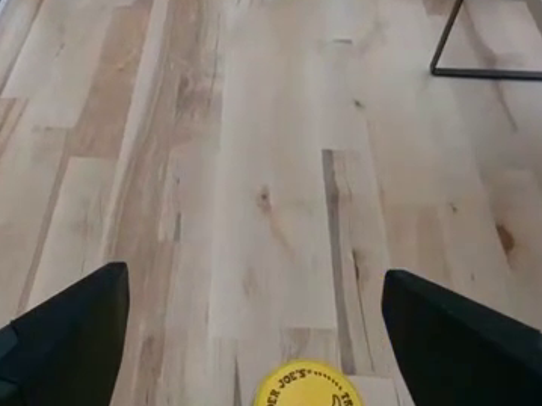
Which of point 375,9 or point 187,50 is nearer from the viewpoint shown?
point 187,50

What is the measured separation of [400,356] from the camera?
0.102 m

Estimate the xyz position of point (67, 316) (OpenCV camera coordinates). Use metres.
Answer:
(-0.033, 0.018, 0.075)

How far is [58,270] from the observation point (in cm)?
35.3

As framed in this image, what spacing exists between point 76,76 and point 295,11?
0.254 meters

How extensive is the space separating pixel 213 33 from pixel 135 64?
0.308ft

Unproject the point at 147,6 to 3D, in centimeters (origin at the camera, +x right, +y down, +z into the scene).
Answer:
(-14.3, -22.7, 55.2)

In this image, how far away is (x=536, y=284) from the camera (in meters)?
0.380

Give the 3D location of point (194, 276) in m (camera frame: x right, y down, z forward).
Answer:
(-0.058, 0.055, 0.360)

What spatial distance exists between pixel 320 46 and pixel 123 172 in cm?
25.4

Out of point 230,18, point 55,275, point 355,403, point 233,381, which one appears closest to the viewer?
point 355,403

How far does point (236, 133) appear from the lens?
44.7cm

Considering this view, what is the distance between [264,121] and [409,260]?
177 millimetres

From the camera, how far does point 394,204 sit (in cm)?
41.3

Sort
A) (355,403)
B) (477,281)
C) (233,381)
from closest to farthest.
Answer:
1. (355,403)
2. (233,381)
3. (477,281)

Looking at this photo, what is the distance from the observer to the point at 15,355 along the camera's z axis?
61 millimetres

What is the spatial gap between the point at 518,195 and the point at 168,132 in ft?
0.990

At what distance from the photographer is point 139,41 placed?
0.515 m

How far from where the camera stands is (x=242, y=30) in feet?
1.755

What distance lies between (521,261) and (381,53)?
0.824 feet

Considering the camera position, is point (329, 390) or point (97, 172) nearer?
point (329, 390)

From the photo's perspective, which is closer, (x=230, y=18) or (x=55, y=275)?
(x=55, y=275)

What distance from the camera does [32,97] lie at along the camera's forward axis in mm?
457
